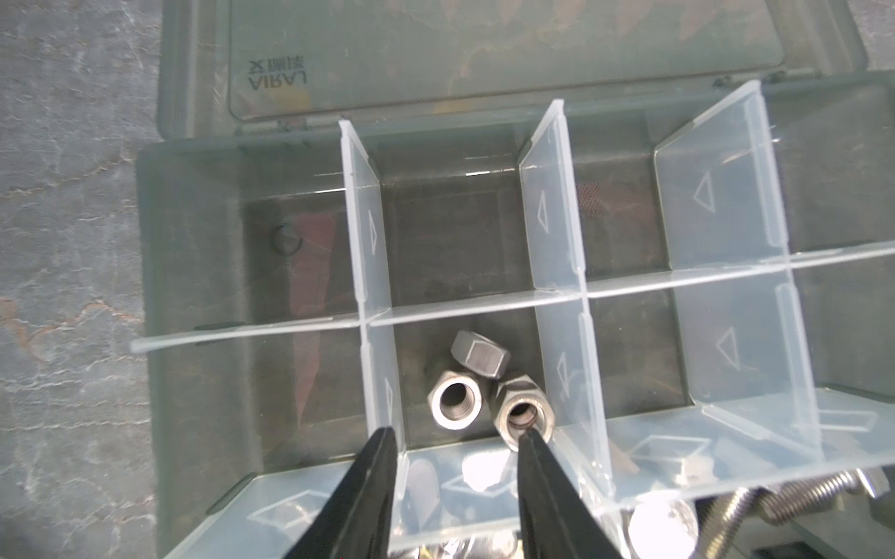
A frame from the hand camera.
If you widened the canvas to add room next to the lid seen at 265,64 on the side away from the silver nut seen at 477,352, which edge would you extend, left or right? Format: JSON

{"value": "left"}

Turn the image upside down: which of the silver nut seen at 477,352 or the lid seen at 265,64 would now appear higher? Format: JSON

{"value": "the silver nut"}

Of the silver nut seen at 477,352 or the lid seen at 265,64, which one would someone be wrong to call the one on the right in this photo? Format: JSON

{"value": "the lid"}

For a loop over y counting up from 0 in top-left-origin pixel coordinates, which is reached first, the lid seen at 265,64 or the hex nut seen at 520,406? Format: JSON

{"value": "the lid"}

